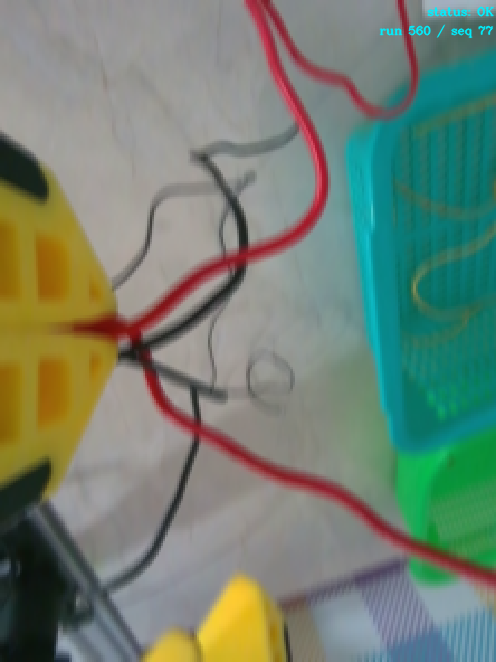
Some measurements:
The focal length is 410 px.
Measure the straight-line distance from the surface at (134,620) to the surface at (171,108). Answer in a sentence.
I'd say 60.1 centimetres.
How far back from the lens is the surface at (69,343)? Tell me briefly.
About 6.9 centimetres.
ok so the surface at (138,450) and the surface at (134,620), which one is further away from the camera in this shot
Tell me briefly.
Looks like the surface at (134,620).
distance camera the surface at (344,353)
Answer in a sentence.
The camera is 38.7 centimetres from the surface at (344,353).
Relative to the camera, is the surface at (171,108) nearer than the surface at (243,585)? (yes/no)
no
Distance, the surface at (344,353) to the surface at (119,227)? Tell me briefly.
About 23.1 centimetres.
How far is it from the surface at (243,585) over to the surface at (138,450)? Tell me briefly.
Somewhere around 20.8 centimetres.
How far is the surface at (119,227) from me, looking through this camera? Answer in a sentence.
The camera is 27.6 centimetres from the surface at (119,227).
